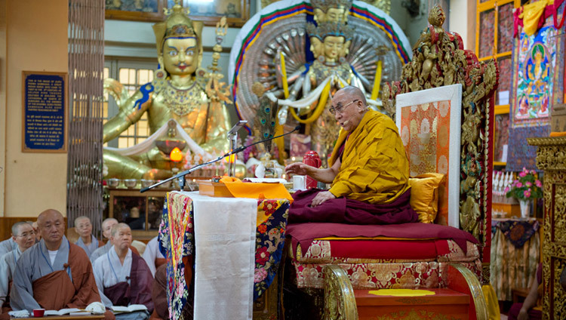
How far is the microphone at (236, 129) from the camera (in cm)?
344.5
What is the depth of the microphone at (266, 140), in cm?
346.5
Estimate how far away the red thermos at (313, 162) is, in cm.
480.9
